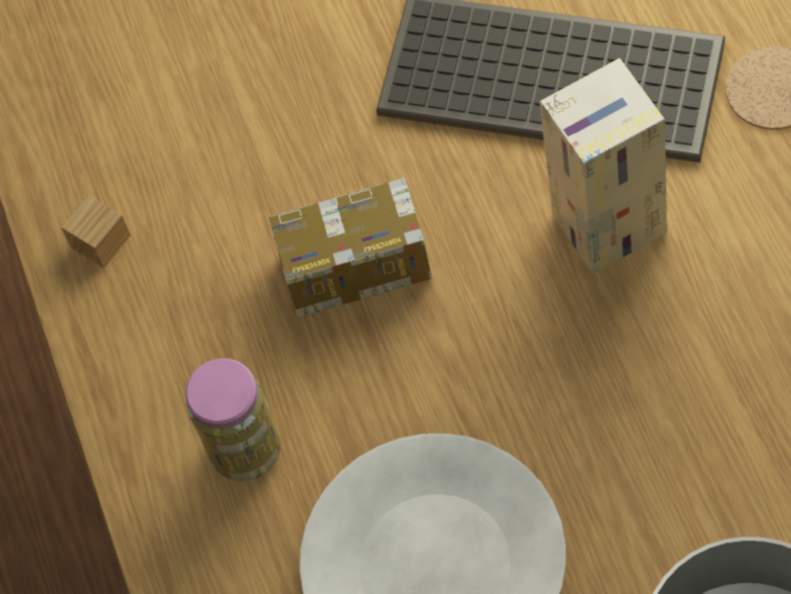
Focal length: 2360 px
How far into the scene is the block at (x=96, y=231), counting from the camera?
Options: 2.11 m | 1.49 m
2.11 m
Estimate, in the real 3D scene, the distance from the box at (x=606, y=164) to the jar at (x=232, y=420).
Options: 0.21 m | 0.37 m | 0.12 m | 0.07 m
0.37 m
Check: the jar at (x=232, y=420) nearer than 3 m to camera?
Options: Yes | No
Yes
Estimate the distance that separates the block at (x=96, y=231) and the keyboard at (x=537, y=59).
Options: 0.43 m | 0.71 m
0.43 m
Say the depth of the keyboard at (x=537, y=59).
Options: 1.28 m | 0.75 m | 2.17 m
2.17 m
